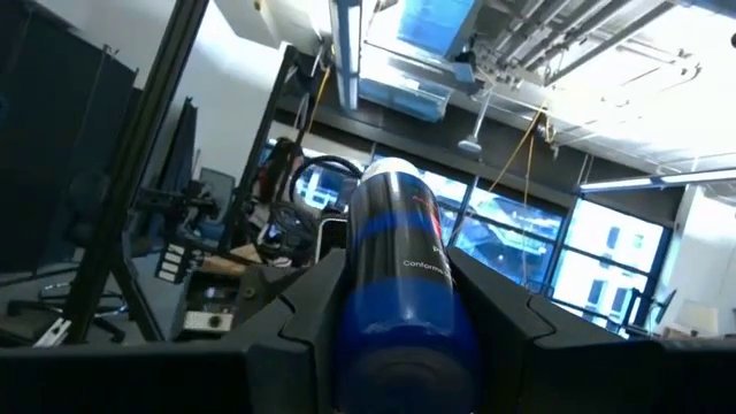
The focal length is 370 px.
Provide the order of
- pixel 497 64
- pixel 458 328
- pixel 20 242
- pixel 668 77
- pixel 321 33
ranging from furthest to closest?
pixel 321 33, pixel 497 64, pixel 668 77, pixel 20 242, pixel 458 328

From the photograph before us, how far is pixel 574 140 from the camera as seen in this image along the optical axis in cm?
404.2

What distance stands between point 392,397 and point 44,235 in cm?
351.3

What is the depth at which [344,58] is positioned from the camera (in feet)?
11.930

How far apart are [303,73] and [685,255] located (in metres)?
4.484

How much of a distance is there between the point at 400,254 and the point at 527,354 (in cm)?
3.8

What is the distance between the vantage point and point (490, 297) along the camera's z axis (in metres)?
0.076

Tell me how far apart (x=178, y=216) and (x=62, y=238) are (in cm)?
173.9

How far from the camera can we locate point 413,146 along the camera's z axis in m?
4.527

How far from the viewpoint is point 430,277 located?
0.086m

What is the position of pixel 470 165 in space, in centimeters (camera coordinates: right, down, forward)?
(125.3, -46.3, 445.7)

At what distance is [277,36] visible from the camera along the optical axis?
12.855 feet

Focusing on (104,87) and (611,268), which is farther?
(611,268)

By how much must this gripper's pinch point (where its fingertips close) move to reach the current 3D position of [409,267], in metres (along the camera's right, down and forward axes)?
(0.000, -0.004, -0.021)

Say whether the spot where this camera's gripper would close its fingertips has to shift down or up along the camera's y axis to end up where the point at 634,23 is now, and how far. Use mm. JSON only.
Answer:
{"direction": "up", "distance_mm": 1178}

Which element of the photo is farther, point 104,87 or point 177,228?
point 104,87

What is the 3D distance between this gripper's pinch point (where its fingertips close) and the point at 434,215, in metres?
0.019

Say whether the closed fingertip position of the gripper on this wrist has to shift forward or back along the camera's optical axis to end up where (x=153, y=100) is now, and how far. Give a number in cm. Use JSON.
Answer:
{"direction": "forward", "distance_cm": 47.6}

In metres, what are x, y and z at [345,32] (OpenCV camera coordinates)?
(-0.173, -1.472, 3.210)

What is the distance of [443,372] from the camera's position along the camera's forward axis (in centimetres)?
7.4

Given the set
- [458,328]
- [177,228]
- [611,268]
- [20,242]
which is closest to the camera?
[458,328]

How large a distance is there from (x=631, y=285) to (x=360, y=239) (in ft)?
17.028

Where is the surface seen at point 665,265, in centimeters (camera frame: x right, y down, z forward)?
(320.4, 65.5, 395.5)

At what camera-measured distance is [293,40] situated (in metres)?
4.019

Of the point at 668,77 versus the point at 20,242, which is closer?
the point at 20,242

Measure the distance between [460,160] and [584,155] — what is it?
4.659 ft

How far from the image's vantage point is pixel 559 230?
437.9 centimetres
